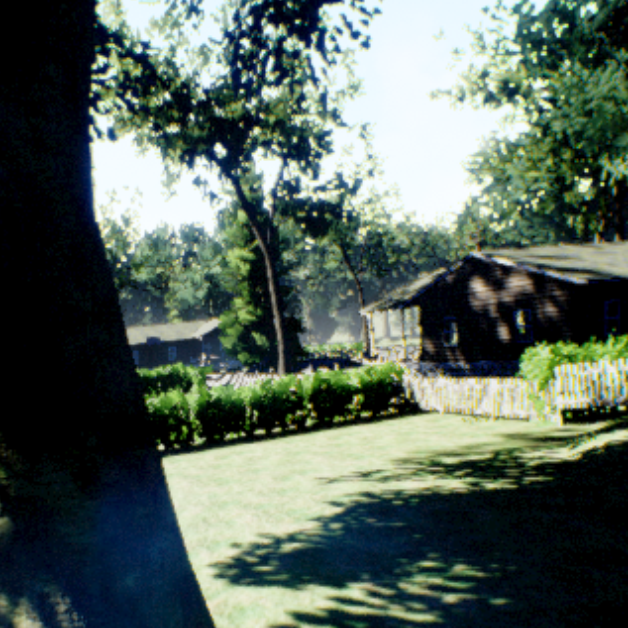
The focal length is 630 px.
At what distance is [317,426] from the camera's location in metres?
23.7

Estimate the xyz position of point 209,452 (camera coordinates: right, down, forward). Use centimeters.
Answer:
(-337, 450, 1989)

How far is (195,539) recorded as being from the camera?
35.4 feet

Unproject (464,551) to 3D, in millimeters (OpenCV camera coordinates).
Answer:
(2267, 3611, 9575)

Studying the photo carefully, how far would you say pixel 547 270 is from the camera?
1233 inches

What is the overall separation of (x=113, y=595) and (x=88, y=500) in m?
0.83

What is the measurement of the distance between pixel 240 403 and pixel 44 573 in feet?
57.6

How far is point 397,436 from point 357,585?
11981mm

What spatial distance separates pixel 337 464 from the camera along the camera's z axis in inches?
654

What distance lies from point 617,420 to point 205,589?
13.8 meters

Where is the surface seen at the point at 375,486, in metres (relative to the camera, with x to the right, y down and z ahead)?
(1.36, 3.84, 13.98)

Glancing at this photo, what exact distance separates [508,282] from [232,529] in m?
25.7

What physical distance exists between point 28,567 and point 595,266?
32174 mm

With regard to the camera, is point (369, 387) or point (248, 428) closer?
point (248, 428)

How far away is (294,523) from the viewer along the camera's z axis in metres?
11.5

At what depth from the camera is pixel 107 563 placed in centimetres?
483

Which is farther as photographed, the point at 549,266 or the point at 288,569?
the point at 549,266

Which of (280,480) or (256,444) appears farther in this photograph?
(256,444)

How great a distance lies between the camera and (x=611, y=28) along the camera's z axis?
27238 mm

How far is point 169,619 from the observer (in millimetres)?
5156

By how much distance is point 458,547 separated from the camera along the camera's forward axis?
9758 mm

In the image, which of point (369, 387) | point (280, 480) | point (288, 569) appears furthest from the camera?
point (369, 387)

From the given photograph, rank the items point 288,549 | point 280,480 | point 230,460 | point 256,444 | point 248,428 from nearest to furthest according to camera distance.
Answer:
point 288,549 < point 280,480 < point 230,460 < point 256,444 < point 248,428
